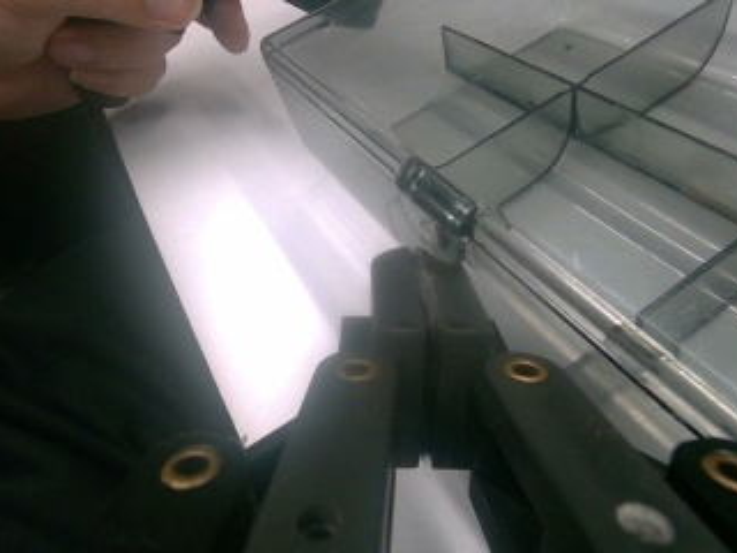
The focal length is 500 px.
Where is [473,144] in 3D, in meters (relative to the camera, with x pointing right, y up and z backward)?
(0.035, 0.044, -0.166)

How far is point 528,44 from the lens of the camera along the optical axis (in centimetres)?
19.5

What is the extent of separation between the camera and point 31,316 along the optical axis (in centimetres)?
25.8

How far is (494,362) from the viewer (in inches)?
2.87

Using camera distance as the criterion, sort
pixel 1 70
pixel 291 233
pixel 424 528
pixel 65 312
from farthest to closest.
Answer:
1. pixel 65 312
2. pixel 1 70
3. pixel 291 233
4. pixel 424 528

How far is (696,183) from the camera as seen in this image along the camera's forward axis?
0.13 meters

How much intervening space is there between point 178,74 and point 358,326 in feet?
0.77

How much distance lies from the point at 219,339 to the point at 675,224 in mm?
127

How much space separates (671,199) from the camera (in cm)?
13.3

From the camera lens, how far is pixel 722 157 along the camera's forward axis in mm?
136

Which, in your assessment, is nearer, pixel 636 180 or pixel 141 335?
pixel 636 180

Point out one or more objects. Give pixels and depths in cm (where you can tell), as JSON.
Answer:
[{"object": "small clear latch", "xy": [438, 208]}, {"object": "box", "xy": [632, 148], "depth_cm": 14.7}]

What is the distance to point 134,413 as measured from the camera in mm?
220

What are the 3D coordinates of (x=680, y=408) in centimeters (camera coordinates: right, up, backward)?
(6.3, -2.7, -10.1)

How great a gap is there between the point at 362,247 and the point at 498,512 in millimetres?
97

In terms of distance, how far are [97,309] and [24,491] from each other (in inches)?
3.61

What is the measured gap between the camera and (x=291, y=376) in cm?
13.1

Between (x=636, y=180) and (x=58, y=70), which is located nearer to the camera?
(x=636, y=180)
